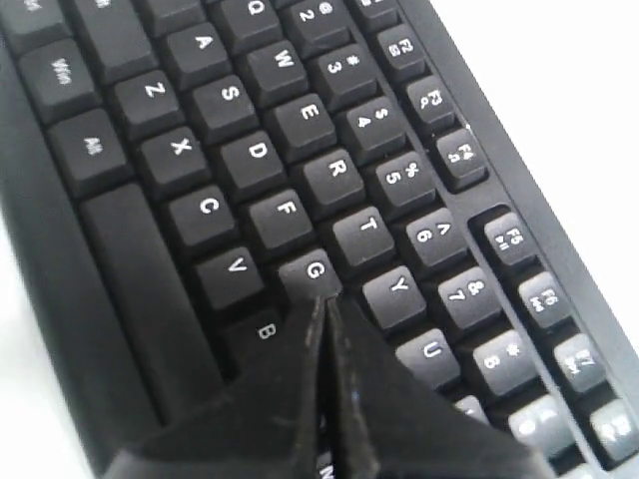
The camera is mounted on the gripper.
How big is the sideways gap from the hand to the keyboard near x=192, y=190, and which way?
Probably 3.6 cm to the left.

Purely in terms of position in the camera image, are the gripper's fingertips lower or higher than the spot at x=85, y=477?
In the camera image, the gripper's fingertips appear higher than the spot at x=85, y=477.

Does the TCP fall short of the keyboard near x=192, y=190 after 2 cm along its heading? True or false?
True

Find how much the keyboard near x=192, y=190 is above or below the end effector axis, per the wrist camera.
That's 3.3 cm up, gripper frame.

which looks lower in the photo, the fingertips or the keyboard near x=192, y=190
The fingertips are lower in the photo.

